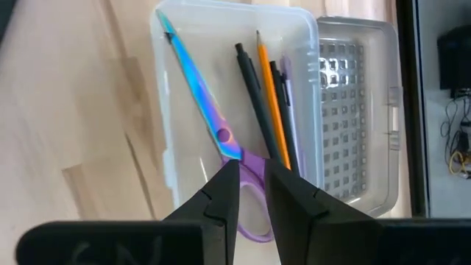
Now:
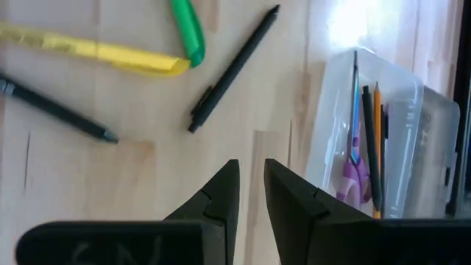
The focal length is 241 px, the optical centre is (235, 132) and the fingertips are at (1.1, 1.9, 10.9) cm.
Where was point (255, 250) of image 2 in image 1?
out of view
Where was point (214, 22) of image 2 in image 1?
out of view
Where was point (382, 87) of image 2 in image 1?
[267, 37]
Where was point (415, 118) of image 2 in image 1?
[316, 69]
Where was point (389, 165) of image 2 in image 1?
[302, 138]
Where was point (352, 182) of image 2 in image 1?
[242, 186]
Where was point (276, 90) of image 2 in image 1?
[80, 103]
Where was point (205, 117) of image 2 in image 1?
out of view
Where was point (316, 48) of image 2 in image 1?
[128, 15]
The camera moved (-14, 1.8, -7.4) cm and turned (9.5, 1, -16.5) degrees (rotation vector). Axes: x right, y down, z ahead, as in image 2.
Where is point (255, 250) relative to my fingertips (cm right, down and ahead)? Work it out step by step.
Same point in image 1: out of view, so can't triangulate
Estimated depth ≈ 23.4 cm
Right of the camera ≈ 2.0 cm
Down from the camera ≈ 11.6 cm
From the fingertips = (right, down, depth) − fingertips = (2.0, 11.6, 23.4) − (1.1, 1.9, 10.9) = (0.9, 9.7, 12.5) cm
Would the fingertips close on that exact spot? no
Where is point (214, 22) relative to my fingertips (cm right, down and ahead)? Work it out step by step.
Same point in image 1: out of view, so can't triangulate
Estimated depth ≈ 19.9 cm
Right of the camera = (x − centre x) × depth ÷ focal length = (214 − 235) × 19.9 ÷ 241 = -1.7 cm
Down from the camera = (y − centre y) × depth ÷ focal length = (22 − 132) × 19.9 ÷ 241 = -9.1 cm
From the fingertips = (right, down, depth) − fingertips = (-1.7, -9.1, 19.9) − (1.1, 1.9, 10.9) = (-2.8, -11.0, 9.0) cm
Would the fingertips close on that exact spot? no
